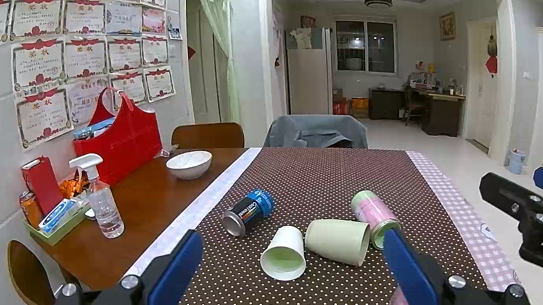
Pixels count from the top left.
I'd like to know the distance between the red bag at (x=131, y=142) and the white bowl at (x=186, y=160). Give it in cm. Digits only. 29.2
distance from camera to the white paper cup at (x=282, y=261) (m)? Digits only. 0.399
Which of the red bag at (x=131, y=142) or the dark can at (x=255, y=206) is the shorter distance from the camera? dark can
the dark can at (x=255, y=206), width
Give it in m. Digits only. 0.060
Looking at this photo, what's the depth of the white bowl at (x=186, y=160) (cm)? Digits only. 84.9
